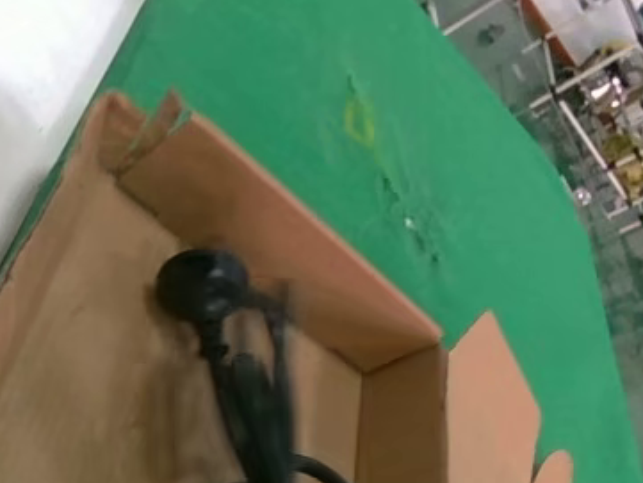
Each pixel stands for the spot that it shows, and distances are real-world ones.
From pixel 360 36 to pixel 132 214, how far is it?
1.125 ft

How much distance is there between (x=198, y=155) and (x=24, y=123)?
75mm

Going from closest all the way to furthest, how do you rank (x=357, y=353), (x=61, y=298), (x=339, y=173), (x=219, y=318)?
1. (x=61, y=298)
2. (x=219, y=318)
3. (x=357, y=353)
4. (x=339, y=173)

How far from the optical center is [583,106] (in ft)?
15.142

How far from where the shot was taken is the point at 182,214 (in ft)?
1.012

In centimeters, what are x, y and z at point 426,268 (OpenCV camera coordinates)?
(7.5, 1.9, 49.7)

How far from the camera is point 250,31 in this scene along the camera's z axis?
44.9 centimetres

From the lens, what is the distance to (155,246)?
12.00 inches

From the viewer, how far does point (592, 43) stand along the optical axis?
494.5 cm

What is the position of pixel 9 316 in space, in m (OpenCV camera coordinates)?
(-0.093, 0.022, 0.207)

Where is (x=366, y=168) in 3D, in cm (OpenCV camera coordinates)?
(3.1, -5.1, 49.1)

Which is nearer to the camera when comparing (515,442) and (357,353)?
(357,353)

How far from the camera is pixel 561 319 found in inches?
25.92

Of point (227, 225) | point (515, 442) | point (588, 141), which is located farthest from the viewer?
point (588, 141)

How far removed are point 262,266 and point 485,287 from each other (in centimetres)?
28.1

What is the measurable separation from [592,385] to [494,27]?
4106 mm

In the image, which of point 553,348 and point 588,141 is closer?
point 553,348

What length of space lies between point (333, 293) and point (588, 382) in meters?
0.396

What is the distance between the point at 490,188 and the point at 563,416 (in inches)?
8.68

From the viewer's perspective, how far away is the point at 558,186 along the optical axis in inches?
33.34

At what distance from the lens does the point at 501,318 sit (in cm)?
55.7

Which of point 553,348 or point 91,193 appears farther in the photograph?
point 553,348

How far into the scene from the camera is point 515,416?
1.408 feet
